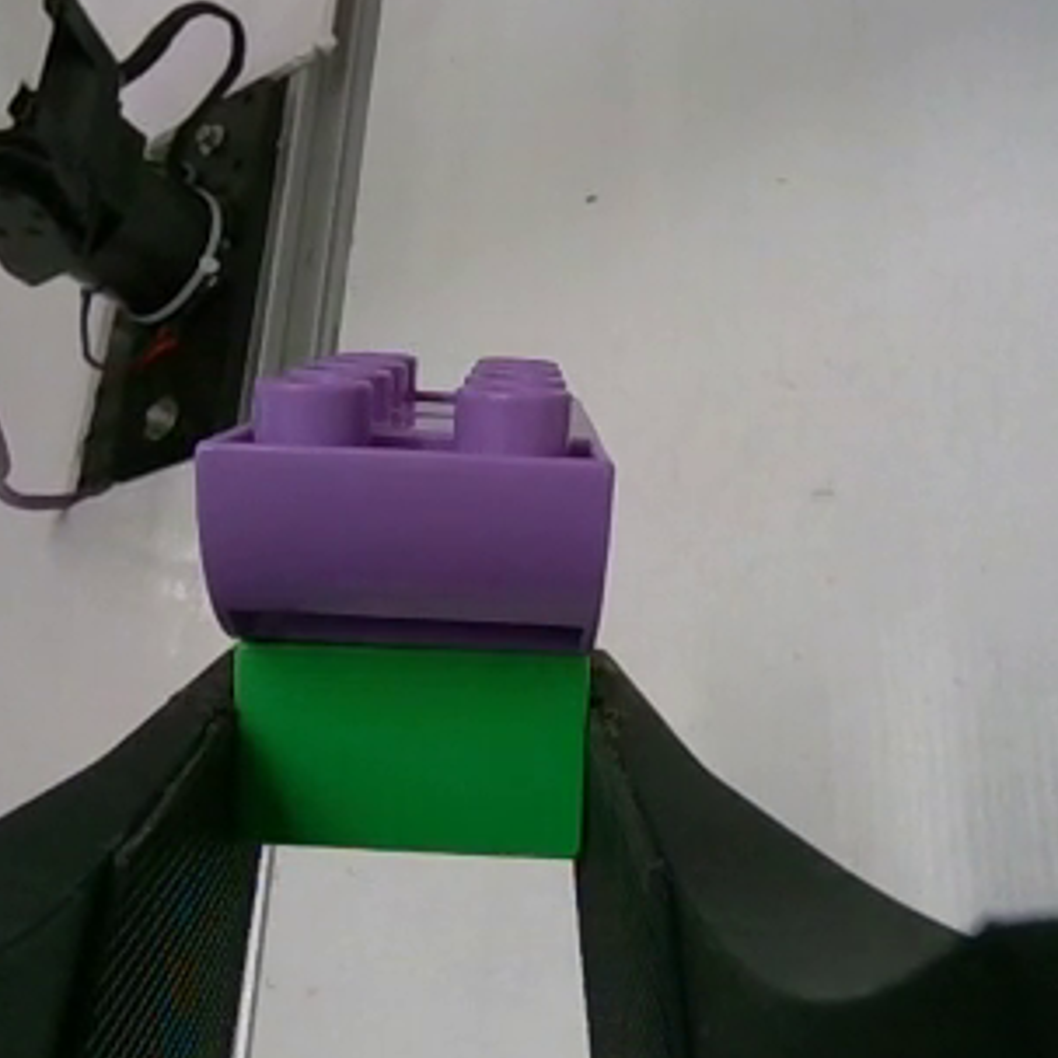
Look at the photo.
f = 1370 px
Prompt: How long do you think the green plastic brick @ (413, 752) is? Tell me briefly.
Response: In real life, the green plastic brick @ (413, 752) is about 30 mm long.

Prompt: How far off is the purple plastic brick @ (382, 511) from whoever took this picture? Tell me briefly.
Response: From the viewpoint of this photo, the purple plastic brick @ (382, 511) is 104 mm away.

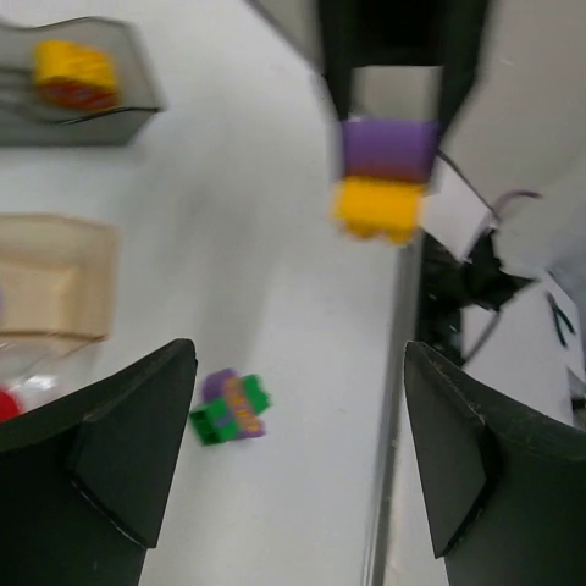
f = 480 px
Prompt: How far off is the yellow lego @ (75, 76) from whoever took this picture? Tell me briefly.
Response: From the viewpoint of this photo, the yellow lego @ (75, 76) is 367 mm away.

